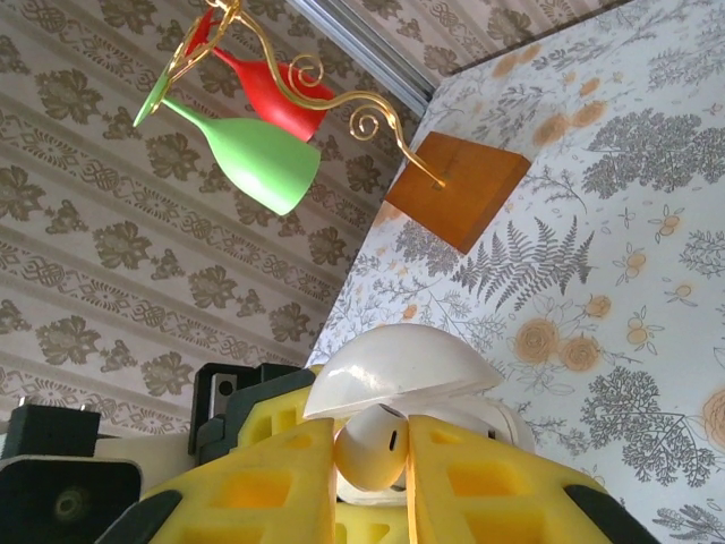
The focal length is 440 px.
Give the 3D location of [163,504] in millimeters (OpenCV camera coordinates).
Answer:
(-28, 32, 60)

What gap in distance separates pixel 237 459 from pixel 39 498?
7.8 cm

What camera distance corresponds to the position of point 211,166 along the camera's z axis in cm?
64.6

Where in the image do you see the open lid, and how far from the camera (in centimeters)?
[395, 368], 9.4 centimeters

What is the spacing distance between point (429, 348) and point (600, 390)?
27.5 cm

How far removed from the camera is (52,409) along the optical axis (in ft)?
0.43

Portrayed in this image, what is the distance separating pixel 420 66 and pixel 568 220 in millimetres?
469

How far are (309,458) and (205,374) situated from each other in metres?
0.12

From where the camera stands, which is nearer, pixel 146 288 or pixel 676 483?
pixel 676 483

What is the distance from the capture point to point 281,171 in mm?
455

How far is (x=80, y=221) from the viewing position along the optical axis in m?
0.57

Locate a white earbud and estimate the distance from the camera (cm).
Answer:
(373, 445), 8.2 cm

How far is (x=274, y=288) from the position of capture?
2.333ft

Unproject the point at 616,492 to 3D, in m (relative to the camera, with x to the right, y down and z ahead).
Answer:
(0.159, 0.140, 0.277)

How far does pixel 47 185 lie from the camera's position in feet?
1.80

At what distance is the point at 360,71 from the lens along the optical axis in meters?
0.76

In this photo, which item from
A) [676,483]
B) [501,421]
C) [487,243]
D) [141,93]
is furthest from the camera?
[141,93]

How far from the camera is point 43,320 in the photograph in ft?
1.84

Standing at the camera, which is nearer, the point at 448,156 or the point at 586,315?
the point at 586,315
